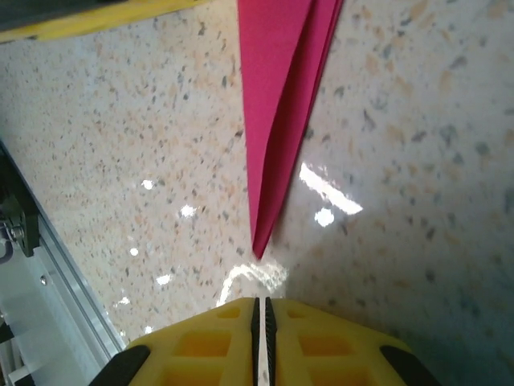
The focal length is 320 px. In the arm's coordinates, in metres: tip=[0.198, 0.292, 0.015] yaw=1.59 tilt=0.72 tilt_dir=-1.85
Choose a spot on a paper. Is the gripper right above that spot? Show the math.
Paper: pixel (284, 34)
Going straight down, the gripper lands at: (276, 302)
Offset right in the picture: about 0.006 m
Offset up in the picture: about 0.074 m
Picture right, in the arm's axes = (cos(yaw), sin(yaw)) = (cos(1.59), sin(1.59)) = (-0.019, 1.000)
Picture up, in the arm's axes = (-sin(yaw), cos(yaw)) = (-1.000, -0.019)
Move = offset right * picture right + offset up * picture up = 0.006 * (-0.019, 1.000) + 0.074 * (-1.000, -0.019) = (-0.074, 0.005) m
New position = tip + move = (0.198, 0.292) + (-0.074, 0.005) = (0.124, 0.297) m
Distance to move = sqrt((-0.074)^2 + 0.005^2) = 0.074 m
Lined up (within 0.02 m)? 0.074 >= 0.02, so no
